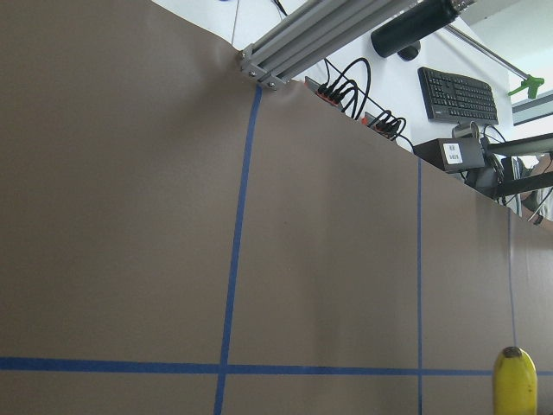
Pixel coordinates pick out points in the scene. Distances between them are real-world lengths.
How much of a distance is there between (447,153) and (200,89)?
2.220 feet

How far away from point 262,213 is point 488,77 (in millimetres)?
1198

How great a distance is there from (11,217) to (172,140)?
0.576ft

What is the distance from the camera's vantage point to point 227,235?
18.73 inches

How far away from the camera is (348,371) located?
566mm

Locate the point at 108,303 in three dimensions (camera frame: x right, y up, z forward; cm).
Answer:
(-15.9, -9.0, 37.9)

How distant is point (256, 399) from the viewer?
0.463 metres

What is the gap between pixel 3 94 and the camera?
351 mm

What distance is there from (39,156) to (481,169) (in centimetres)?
106.8

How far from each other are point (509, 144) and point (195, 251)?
2.629 ft

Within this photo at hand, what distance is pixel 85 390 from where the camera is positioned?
354 millimetres

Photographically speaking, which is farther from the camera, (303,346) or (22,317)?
(303,346)

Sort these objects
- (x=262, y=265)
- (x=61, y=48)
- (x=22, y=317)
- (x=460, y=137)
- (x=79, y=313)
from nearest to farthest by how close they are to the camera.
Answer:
(x=22, y=317) < (x=79, y=313) < (x=61, y=48) < (x=262, y=265) < (x=460, y=137)

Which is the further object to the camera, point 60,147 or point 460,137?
point 460,137

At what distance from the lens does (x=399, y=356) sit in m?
0.645

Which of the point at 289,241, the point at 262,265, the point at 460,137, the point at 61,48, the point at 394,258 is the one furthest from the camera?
the point at 460,137

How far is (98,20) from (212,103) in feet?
0.485

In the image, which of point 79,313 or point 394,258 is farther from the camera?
point 394,258

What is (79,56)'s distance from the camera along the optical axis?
0.399 m

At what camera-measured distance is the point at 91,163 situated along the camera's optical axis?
390mm

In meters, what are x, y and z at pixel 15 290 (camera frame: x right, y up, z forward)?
(-0.218, -0.068, 0.334)

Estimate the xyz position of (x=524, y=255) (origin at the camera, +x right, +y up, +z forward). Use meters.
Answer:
(0.646, -0.121, 1.044)

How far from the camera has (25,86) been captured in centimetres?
36.4
